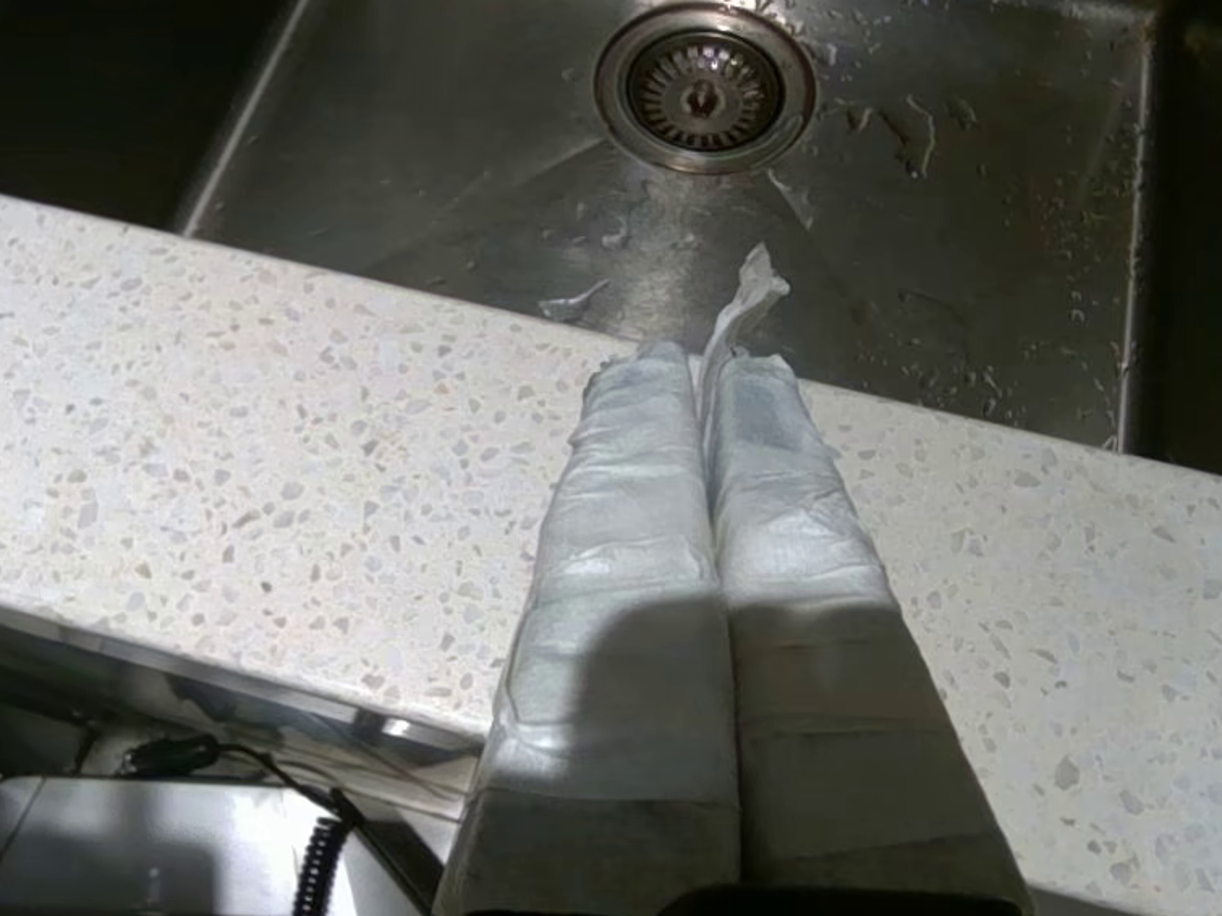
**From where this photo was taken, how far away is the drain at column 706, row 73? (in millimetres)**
approx. 562 mm

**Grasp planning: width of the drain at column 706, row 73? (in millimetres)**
approx. 115 mm

